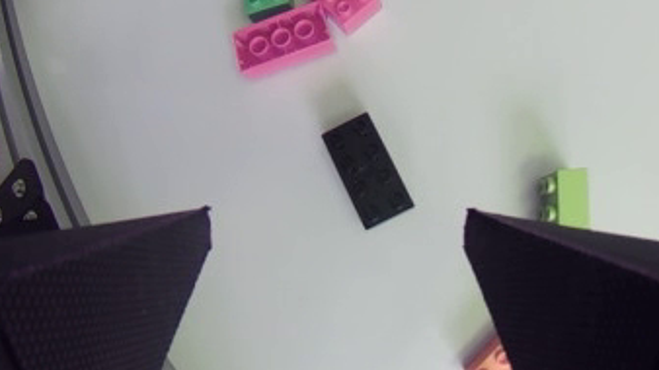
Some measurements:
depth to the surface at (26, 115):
31.2 cm.
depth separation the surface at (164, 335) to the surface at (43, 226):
17.7 cm.
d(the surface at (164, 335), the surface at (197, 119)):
23.2 cm.
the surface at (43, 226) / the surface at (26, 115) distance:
10.9 cm.
